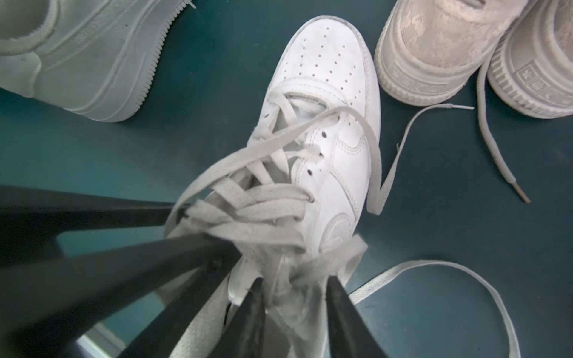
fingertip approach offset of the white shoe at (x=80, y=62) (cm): 12.5
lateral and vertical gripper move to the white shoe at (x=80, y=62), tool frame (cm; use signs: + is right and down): -17.5, -9.2
